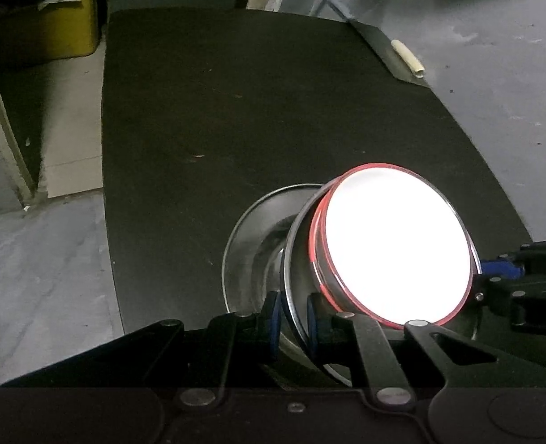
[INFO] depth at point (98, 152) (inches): 44
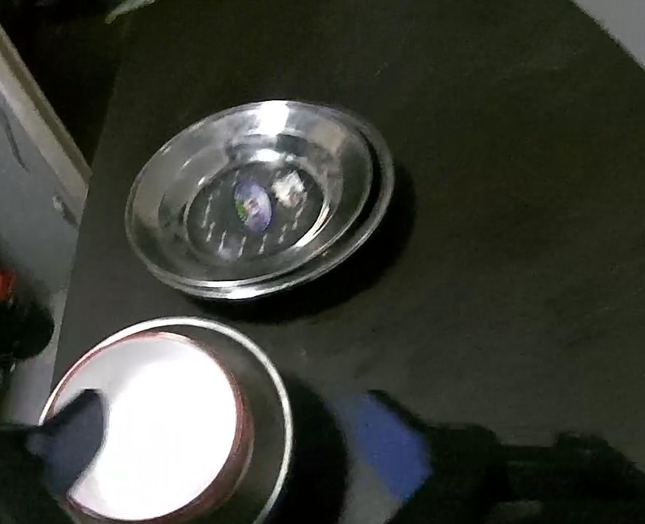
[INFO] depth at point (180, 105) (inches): 19
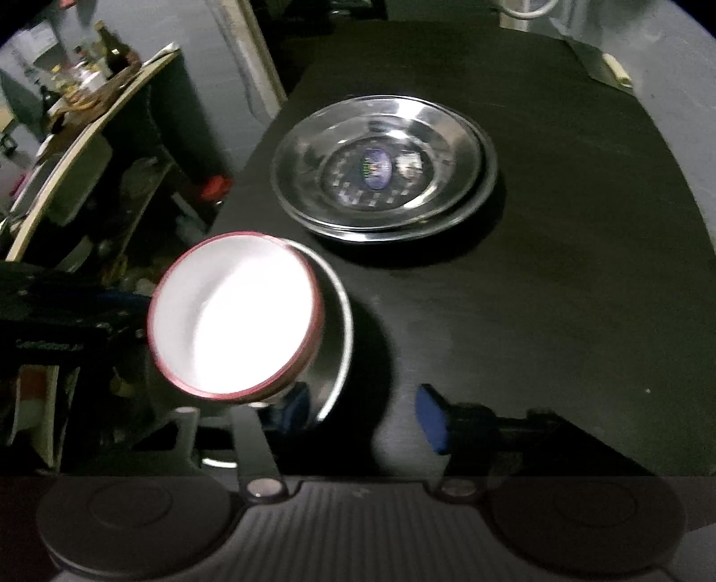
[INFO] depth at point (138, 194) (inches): 37
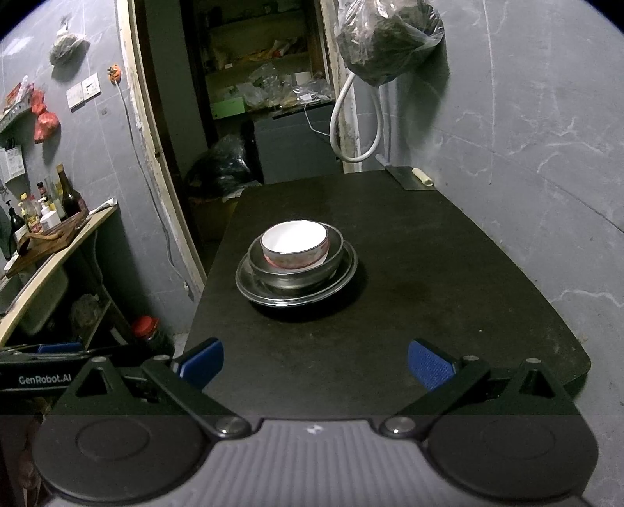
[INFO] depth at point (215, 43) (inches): 61
